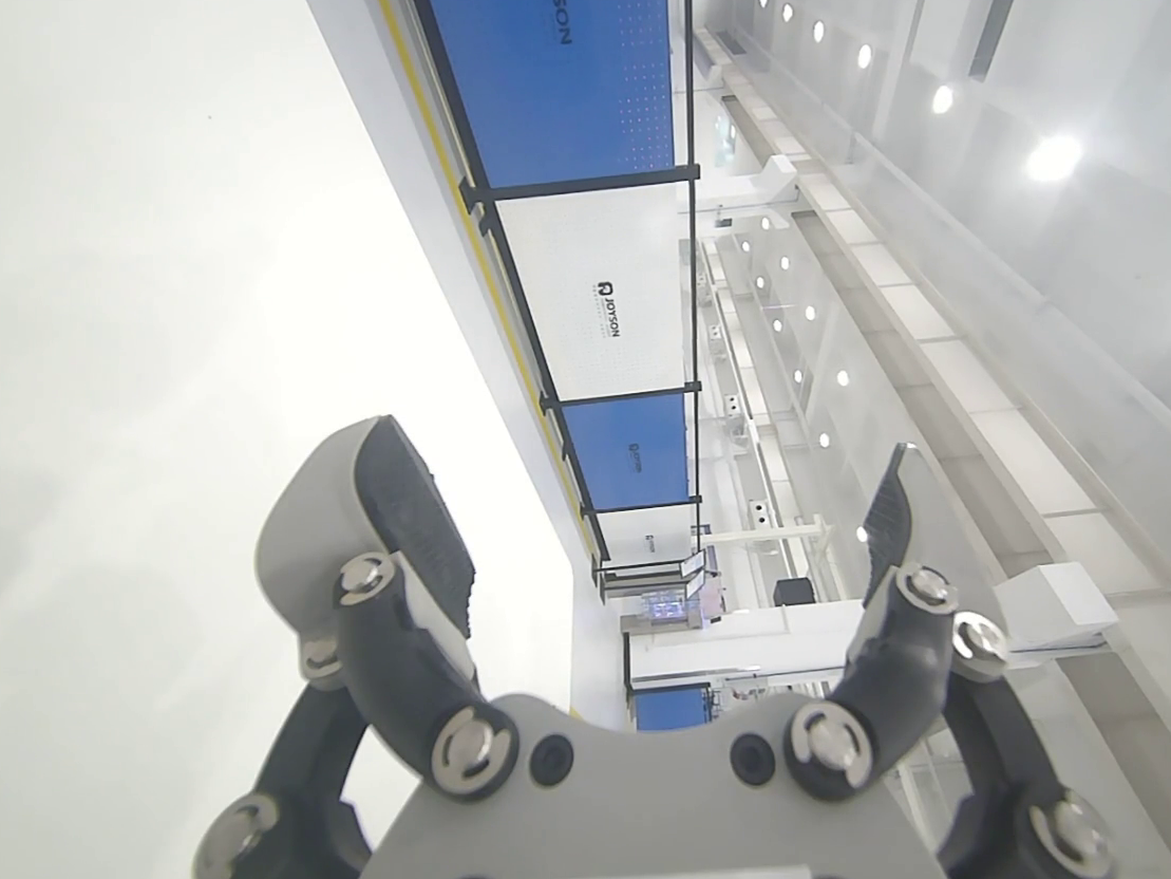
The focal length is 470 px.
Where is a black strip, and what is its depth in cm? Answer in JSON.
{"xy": [676, 174], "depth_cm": 215.0}
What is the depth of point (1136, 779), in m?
2.801
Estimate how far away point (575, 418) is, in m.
3.204
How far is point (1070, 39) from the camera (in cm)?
297.7
